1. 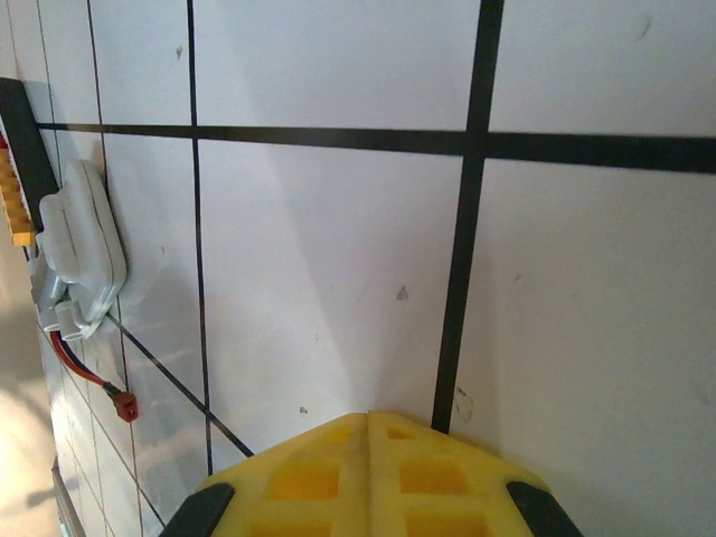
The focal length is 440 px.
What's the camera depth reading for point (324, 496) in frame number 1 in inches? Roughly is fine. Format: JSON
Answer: {"result_in": 3}
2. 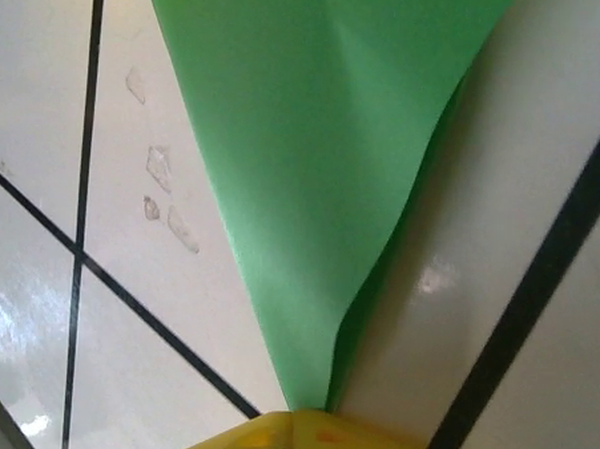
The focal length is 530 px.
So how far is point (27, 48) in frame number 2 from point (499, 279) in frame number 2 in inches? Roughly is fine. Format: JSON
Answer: {"result_in": 5}
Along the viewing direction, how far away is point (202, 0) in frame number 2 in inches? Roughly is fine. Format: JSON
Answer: {"result_in": 3}
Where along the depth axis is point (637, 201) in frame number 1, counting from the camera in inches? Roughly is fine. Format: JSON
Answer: {"result_in": 2}
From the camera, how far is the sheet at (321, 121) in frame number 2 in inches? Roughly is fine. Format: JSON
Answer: {"result_in": 3}
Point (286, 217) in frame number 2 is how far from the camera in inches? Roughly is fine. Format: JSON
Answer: {"result_in": 3}
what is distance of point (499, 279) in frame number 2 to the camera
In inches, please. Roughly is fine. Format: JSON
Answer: {"result_in": 3}
